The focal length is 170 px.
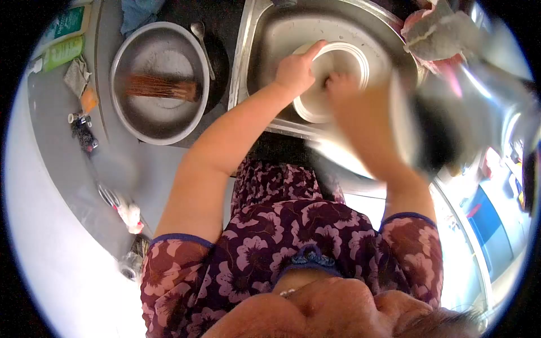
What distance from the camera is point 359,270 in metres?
0.153

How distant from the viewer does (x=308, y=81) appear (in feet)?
0.989

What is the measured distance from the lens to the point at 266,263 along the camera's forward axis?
0.186 meters

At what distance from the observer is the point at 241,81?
1.178 ft

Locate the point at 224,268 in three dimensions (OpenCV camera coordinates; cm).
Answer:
(-5.0, 10.1, 15.9)

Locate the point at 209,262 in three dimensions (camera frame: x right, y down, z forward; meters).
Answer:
(-0.065, 0.094, 0.157)

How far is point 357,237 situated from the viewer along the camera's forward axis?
189 mm

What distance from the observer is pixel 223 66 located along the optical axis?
0.373 meters

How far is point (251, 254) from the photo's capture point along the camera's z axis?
0.608ft

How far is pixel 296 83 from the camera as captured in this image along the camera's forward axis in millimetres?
291

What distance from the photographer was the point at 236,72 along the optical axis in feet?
1.129
